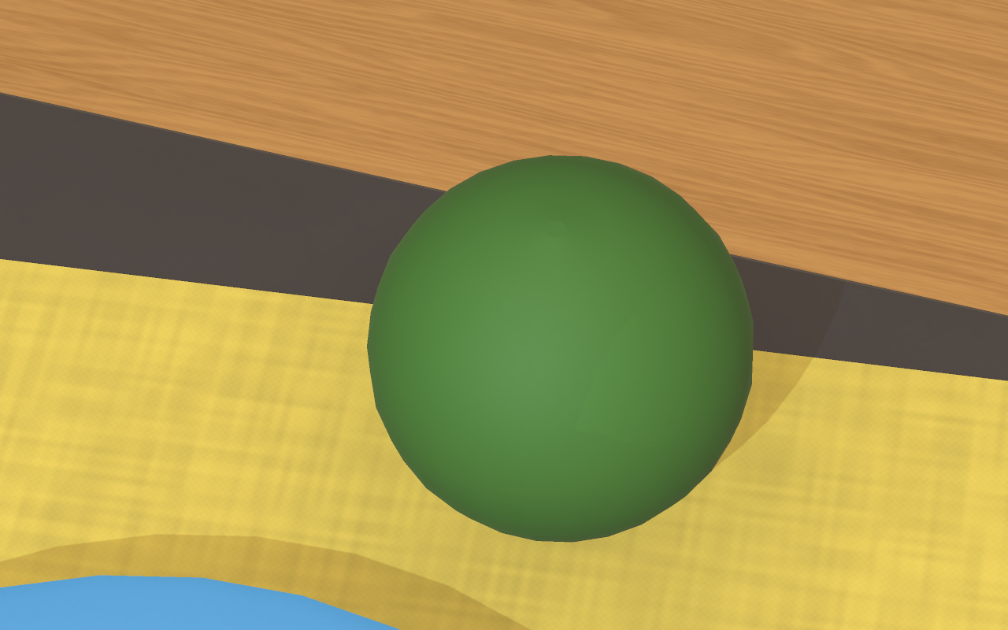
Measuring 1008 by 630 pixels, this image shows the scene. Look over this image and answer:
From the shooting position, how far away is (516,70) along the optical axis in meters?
1.871

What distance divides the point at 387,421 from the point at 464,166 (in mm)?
1260

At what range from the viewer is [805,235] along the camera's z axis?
1795 mm

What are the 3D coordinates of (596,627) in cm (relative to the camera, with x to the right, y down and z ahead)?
(1.6, 5.4, 58.9)

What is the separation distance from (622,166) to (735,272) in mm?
27

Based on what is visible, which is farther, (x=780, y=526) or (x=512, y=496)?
(x=780, y=526)

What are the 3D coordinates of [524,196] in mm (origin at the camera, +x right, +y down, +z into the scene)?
(3, -20, 563)

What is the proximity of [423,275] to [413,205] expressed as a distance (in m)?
0.085

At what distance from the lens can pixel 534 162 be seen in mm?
575

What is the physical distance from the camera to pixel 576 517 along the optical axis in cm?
56.6

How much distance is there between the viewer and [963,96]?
1.847 m

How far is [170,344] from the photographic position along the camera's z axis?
63.0 centimetres

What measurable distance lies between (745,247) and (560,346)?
1247 millimetres

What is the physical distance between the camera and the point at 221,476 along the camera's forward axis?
0.611 metres

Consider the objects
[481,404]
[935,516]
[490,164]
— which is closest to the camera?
[481,404]

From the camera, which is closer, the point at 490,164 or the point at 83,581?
the point at 83,581

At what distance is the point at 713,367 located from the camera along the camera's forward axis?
1.845 ft

